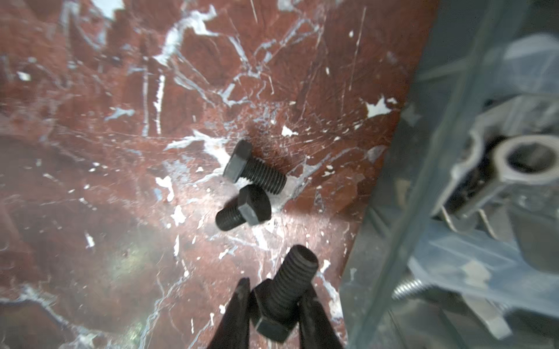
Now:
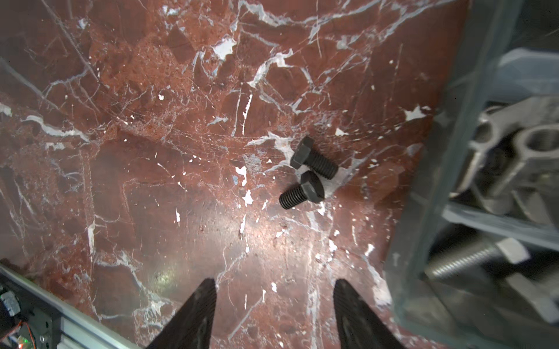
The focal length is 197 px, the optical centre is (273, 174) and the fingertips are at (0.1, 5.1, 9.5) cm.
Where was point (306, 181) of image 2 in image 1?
[245, 202]
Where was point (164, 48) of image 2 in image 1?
out of view
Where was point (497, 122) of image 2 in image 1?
[479, 130]
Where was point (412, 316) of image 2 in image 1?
out of view
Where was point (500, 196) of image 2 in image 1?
[469, 217]
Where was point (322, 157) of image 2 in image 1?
[264, 167]
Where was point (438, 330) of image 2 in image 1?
out of view
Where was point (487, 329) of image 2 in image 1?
out of view
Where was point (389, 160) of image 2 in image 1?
[347, 166]
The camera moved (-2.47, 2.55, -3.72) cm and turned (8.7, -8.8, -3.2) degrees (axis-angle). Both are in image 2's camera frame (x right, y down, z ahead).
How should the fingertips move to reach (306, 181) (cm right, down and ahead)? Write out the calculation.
Same point in image 1: (245, 202)
Lens distortion: small
With the camera's turn undone = (245, 202) rotated by (-8.7, 8.8, 3.2) degrees = (273, 232)
Parallax in y = 232 − 181 = 51 px
Pixels from centre = 232 − 174 = 58 px
Depth = (focal length × move down − pixels from centre × move ahead) ÷ parallax = (197 × 2.55 − 58 × (-3.72)) ÷ 51 = (502.35 − (-215.76)) ÷ 51 = 718.11 ÷ 51 = 14.1 cm
Right of the camera = (x − centre x) × depth ÷ focal length = (306 − 273) × 14.1 ÷ 197 = 2.4 cm
Down from the camera = (y − centre y) × depth ÷ focal length = (181 − 174) × 14.1 ÷ 197 = 0.5 cm
Offset = (right, down, depth) − fingertips = (2.4, 0.5, 14.1) − (0.1, 5.1, 9.5) = (2.3, -4.6, 4.6) cm
Between the fingers? no
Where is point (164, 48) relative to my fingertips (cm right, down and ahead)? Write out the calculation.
Same point in image 1: out of view, so can't triangulate
Estimated depth ≈ 18.6 cm
Right of the camera ≈ -10.3 cm
Down from the camera ≈ -11.2 cm
Offset = (right, down, depth) − fingertips = (-10.3, -11.2, 18.6) − (0.1, 5.1, 9.5) = (-10.4, -16.3, 9.1) cm
Between the fingers? no
